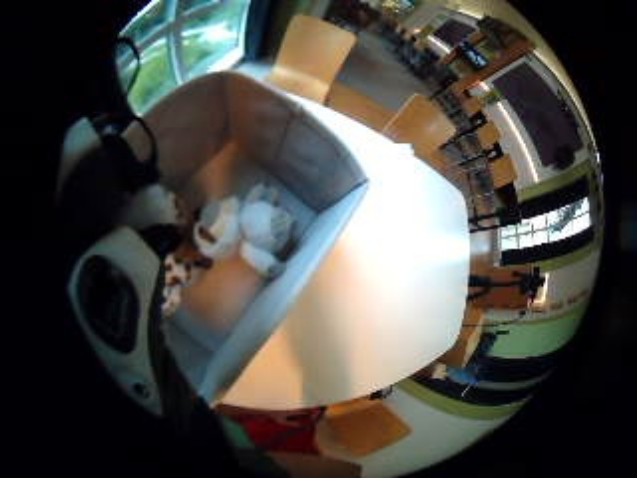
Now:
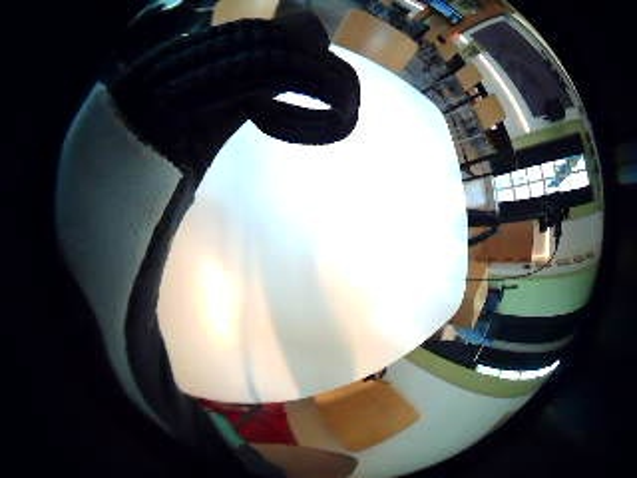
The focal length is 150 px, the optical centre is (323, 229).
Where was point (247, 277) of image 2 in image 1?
[371, 331]
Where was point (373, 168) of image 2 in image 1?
[432, 269]
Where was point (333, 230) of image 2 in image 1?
[409, 307]
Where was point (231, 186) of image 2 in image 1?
[374, 287]
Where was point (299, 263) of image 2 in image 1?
[393, 324]
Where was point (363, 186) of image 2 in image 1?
[425, 281]
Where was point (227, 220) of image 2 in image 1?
[370, 304]
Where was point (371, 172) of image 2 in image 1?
[430, 272]
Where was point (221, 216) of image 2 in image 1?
[368, 302]
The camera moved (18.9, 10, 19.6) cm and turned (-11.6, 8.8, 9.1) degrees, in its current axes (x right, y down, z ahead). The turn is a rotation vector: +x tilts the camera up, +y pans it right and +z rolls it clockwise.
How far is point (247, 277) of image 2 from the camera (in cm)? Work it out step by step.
Match in image 1: (371, 331)
Lens distortion: too large to triangulate
Estimated depth ~ 16.8 cm
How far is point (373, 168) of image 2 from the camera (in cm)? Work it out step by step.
Match in image 1: (432, 269)
Lens distortion: too large to triangulate
Estimated depth ~ 25.5 cm
